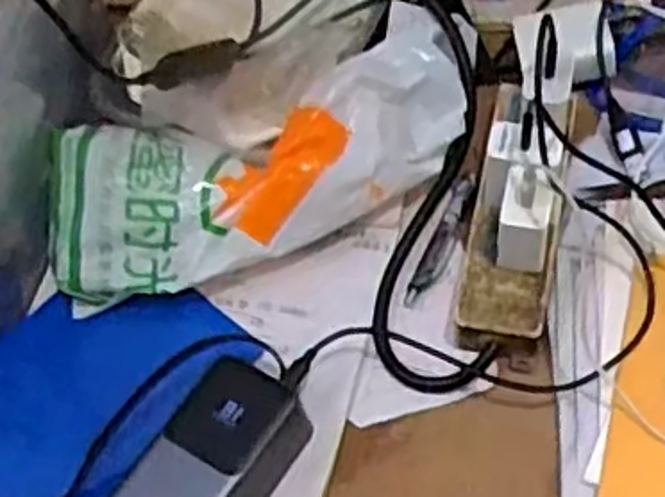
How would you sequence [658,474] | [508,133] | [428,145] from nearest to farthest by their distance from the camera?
[658,474]
[508,133]
[428,145]

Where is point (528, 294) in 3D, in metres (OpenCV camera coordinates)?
(0.109, 0.025, 0.549)

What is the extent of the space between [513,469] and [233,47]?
0.29 metres

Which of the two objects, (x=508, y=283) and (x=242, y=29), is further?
(x=242, y=29)

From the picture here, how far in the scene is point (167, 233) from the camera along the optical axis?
0.59 metres

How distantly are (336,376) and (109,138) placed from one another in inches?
7.61

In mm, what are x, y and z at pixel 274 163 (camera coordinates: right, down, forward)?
(-33, -49, 589)

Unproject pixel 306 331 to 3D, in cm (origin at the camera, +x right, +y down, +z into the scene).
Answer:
(-1.5, 4.9, 58.5)

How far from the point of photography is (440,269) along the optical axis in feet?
1.95

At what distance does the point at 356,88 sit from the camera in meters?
0.59

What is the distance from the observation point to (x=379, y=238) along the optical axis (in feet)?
2.01

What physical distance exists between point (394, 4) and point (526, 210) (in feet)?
0.65

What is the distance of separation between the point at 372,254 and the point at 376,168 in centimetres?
5.3

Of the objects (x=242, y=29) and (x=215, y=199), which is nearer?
(x=215, y=199)

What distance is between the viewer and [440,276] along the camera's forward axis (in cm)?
59.3

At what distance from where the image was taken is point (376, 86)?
59.5 cm

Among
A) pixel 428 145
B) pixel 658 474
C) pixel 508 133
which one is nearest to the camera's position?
pixel 658 474

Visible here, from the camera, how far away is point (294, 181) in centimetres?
58.0

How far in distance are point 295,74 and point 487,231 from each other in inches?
5.91

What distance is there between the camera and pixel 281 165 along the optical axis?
587mm

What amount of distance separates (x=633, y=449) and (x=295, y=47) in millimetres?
312

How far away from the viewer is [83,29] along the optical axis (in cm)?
63.7

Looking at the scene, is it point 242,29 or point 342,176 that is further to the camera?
point 242,29
